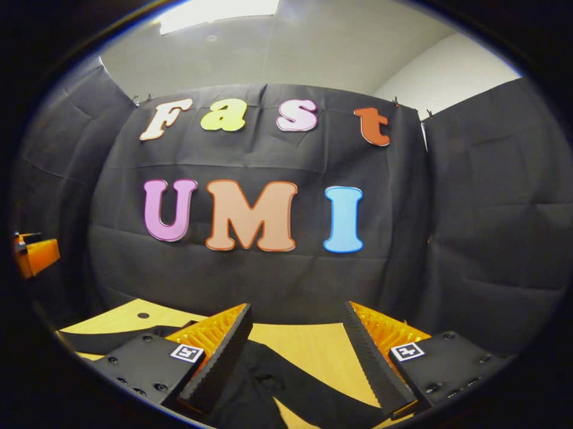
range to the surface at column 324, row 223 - 845 mm
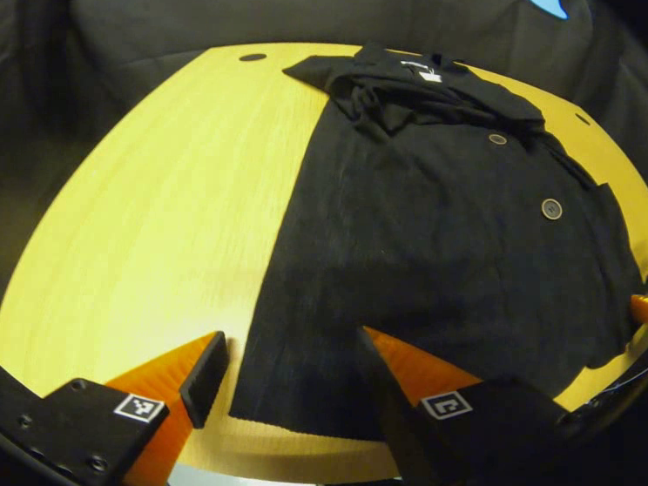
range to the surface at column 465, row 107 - 265 mm
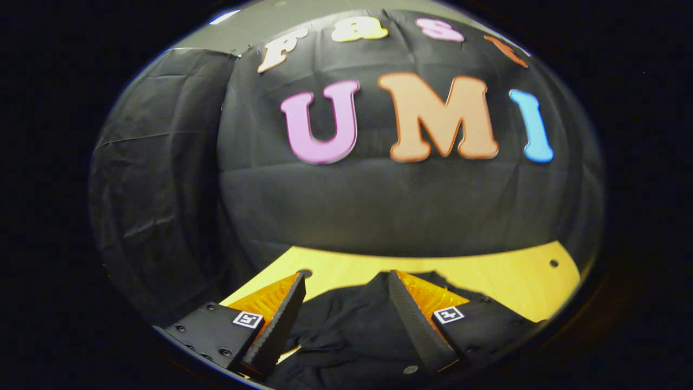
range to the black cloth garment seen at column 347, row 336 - 281 mm
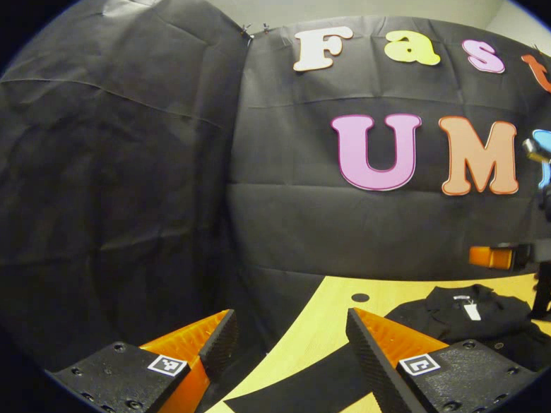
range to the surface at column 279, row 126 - 845 mm
